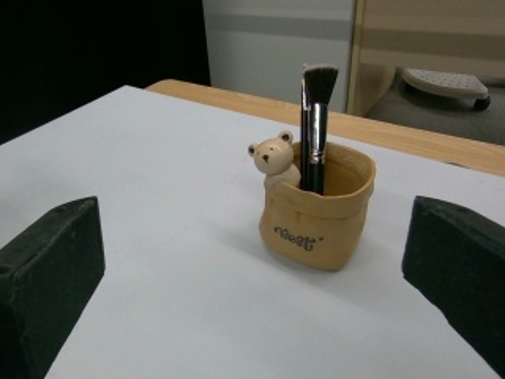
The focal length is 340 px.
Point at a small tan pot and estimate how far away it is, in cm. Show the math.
Pixel: (311, 225)
Edge pixels: (265, 190), (365, 215)
Apparent span = sqrt((365 - 265)^2 + (215 - 190)^2) = 103 px
True span: about 7.2 cm
Depth = focal length * true span / apparent span = 340 * 7.2 / 103 = 23.8 cm
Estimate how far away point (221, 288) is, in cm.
26.8
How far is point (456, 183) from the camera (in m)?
0.33
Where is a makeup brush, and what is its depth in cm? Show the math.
Pixel: (321, 75)
Edge pixels: (308, 174), (321, 64)
Apparent span = sqrt((321 - 308)^2 + (174 - 64)^2) = 111 px
True span: about 8.3 cm
Depth = focal length * true span / apparent span = 340 * 8.3 / 111 = 25.4 cm
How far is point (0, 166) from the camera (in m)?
0.46
